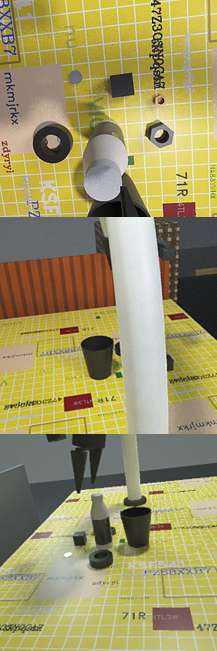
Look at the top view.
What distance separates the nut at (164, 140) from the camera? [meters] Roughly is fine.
0.27 meters or so.
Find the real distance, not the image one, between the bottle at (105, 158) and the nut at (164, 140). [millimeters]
Somewhere around 150 millimeters.
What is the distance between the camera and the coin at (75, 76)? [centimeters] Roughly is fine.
It's about 27 centimeters away.
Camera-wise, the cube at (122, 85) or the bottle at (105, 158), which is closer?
The bottle is in front.
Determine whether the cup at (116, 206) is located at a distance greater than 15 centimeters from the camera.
yes
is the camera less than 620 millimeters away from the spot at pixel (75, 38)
yes
